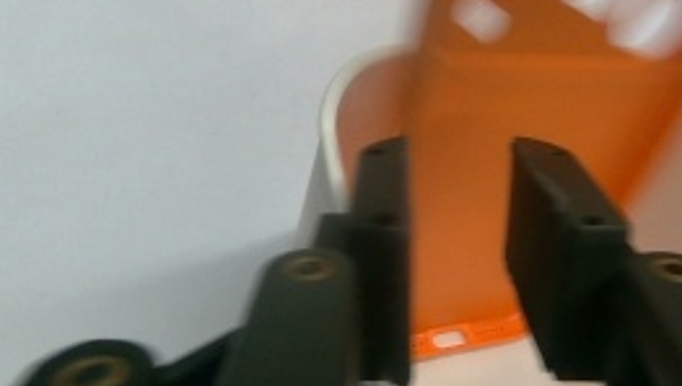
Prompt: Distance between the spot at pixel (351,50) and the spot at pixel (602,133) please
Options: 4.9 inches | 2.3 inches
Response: 4.9 inches

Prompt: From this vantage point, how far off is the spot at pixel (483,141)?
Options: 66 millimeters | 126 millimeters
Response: 126 millimeters

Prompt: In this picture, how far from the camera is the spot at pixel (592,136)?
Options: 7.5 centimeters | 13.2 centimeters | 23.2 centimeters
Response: 13.2 centimeters

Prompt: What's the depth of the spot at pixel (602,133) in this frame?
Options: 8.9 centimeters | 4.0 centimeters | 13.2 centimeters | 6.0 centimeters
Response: 13.2 centimeters

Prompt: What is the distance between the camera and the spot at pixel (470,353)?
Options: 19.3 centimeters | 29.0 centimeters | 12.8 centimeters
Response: 19.3 centimeters

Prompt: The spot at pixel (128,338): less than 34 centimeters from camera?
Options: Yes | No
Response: Yes

